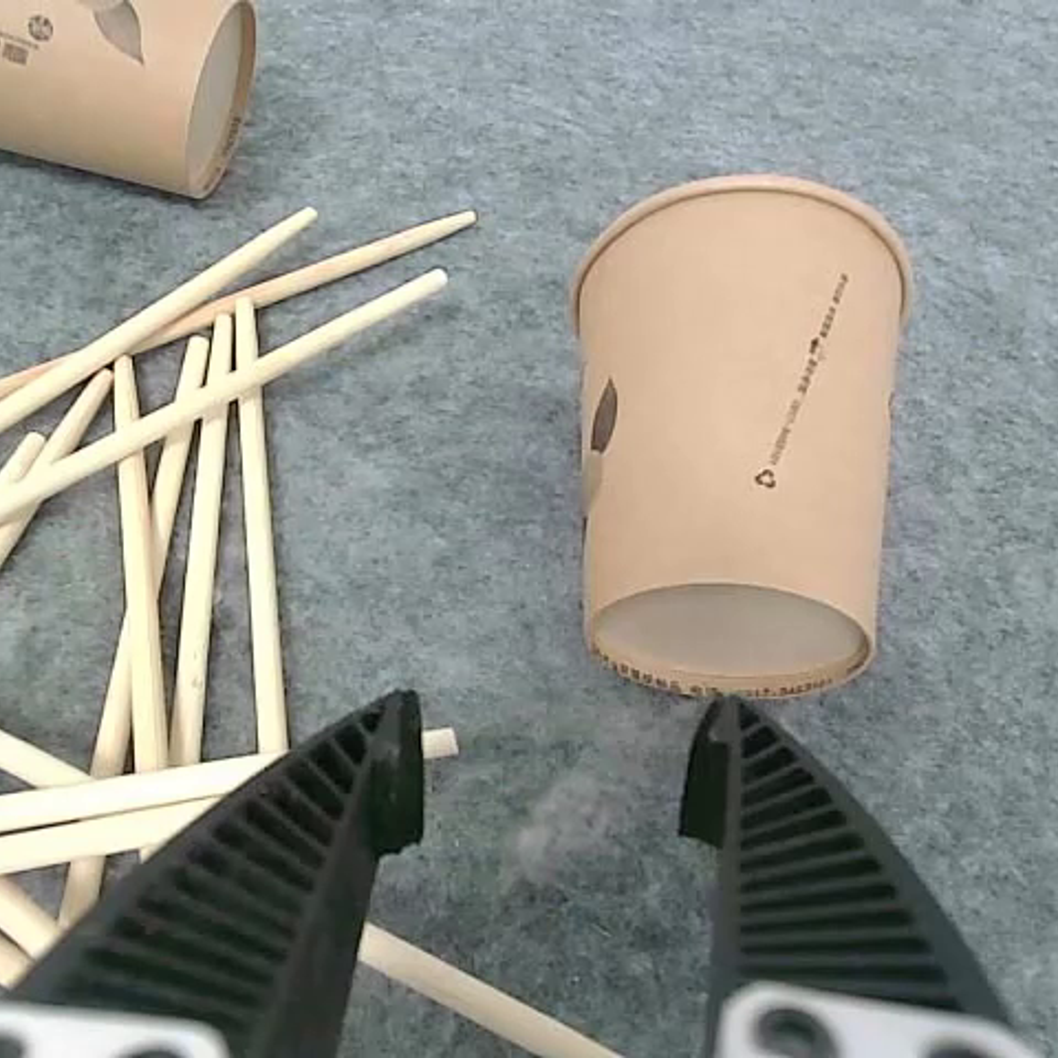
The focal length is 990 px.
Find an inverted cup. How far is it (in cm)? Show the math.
Location: (739, 441)
Opposite edges: (580, 436), (889, 436)
Span in pixels = 889 - 580 = 309 px
Real span ~ 5.6 cm
Depth = focal length * real span / span in pixels = 990 * 5.6 / 309 = 17.9 cm
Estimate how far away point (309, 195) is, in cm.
26.9
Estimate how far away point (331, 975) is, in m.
0.10
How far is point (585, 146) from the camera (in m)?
0.29
